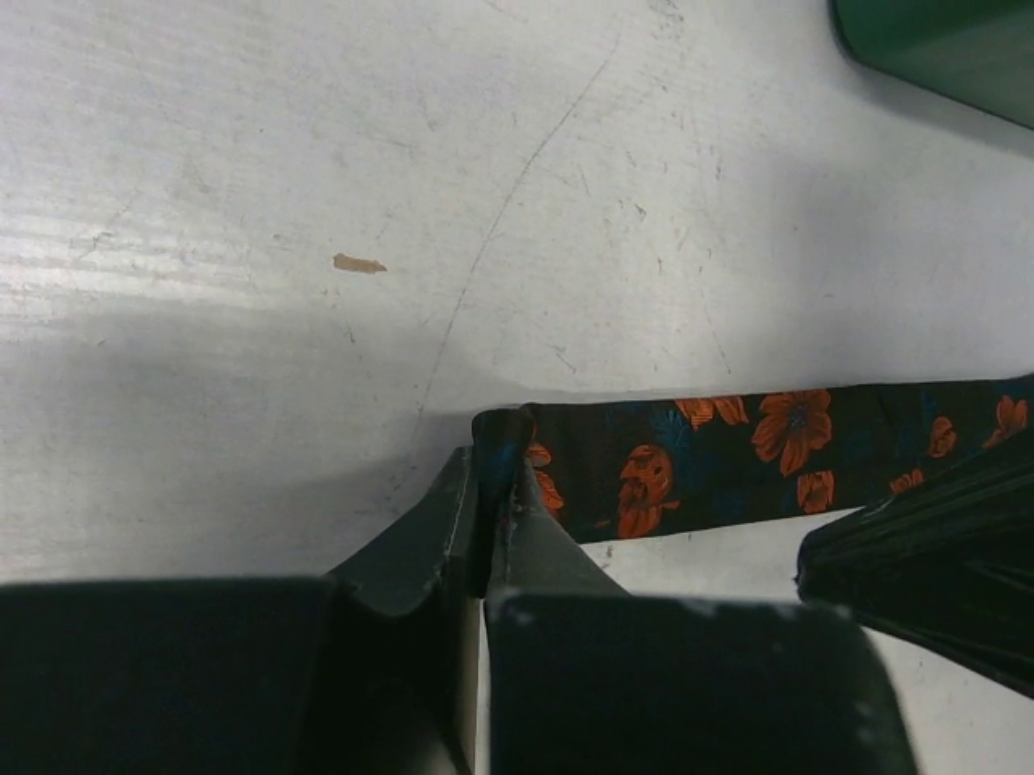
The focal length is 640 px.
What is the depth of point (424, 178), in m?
0.16
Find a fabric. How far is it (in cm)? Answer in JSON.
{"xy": [626, 469], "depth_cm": 18.9}
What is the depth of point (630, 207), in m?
0.19
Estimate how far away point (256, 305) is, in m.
0.14
